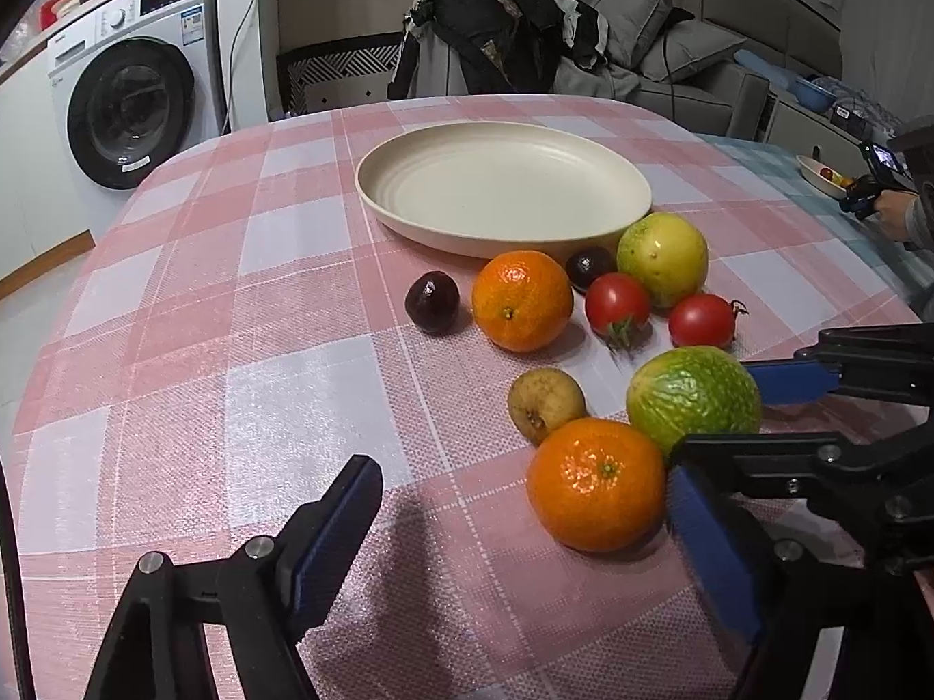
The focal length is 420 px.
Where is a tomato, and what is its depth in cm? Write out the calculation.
Pixel: (618, 302)
Endpoints: (589, 286), (644, 328)
Size in pixels = √((644 − 589)² + (328 − 286)²) = 69 px
Physical size ≈ 3.7 cm
Depth = focal length × physical size ÷ size in pixels = 420 × 3.7 ÷ 69 = 22.5 cm
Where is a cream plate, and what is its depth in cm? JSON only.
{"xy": [466, 188], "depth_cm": 32.4}
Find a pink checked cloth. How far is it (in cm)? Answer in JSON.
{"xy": [234, 343], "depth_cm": 20.2}
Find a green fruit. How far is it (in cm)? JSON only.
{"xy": [660, 250], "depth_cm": 21.8}
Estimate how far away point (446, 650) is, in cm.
12.0
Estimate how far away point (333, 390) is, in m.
0.191
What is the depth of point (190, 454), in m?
0.153
